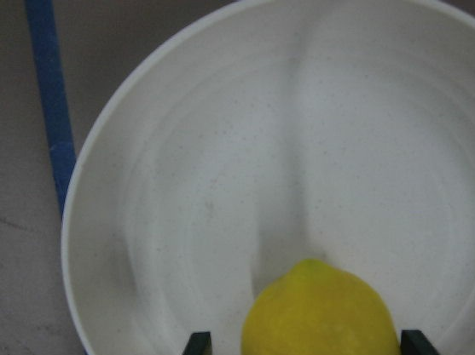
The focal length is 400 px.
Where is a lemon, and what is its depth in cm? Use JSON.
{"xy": [321, 348], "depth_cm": 12.4}
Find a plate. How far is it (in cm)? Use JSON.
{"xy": [362, 136], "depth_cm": 16.0}
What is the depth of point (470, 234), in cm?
17.1
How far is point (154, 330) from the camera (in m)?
0.172
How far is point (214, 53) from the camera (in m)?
0.137
